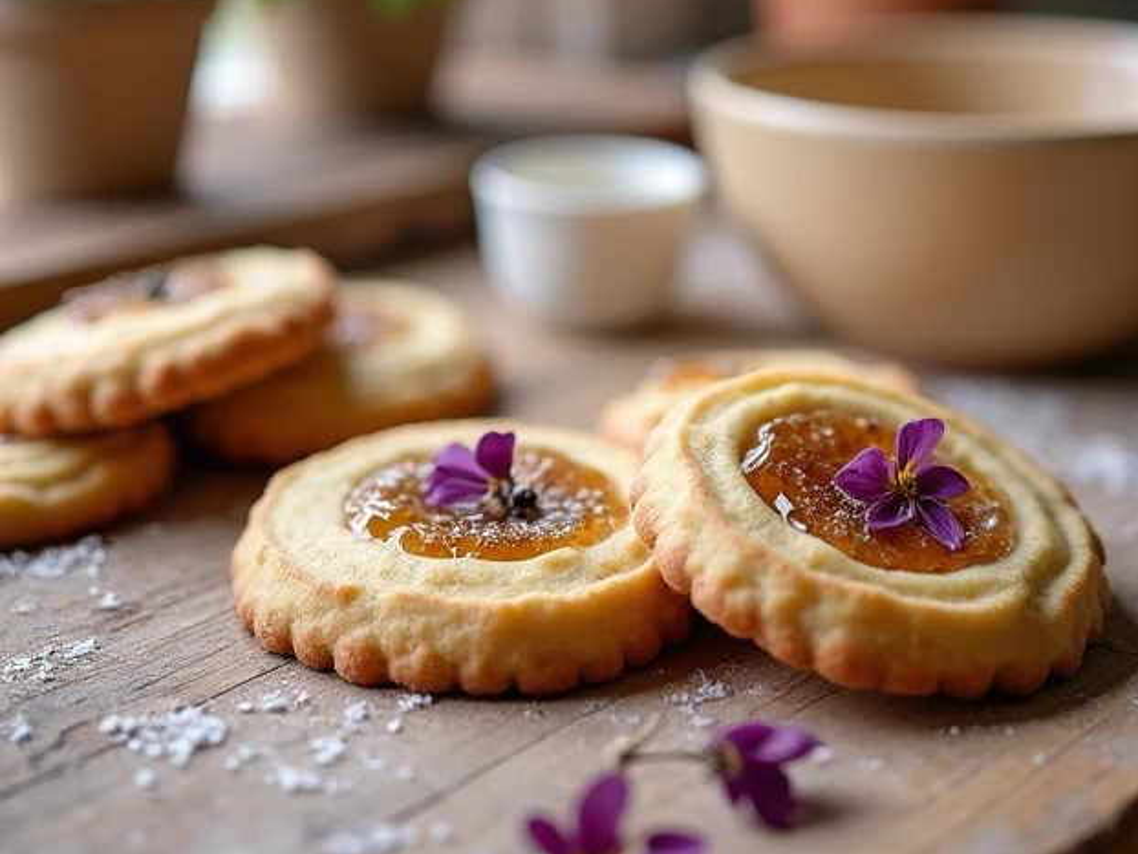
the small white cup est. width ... 4.8cm
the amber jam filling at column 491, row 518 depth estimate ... 46.0cm
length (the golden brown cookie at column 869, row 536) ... 7.7cm
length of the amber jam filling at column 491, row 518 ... 4.7cm
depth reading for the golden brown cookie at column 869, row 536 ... 44.2cm
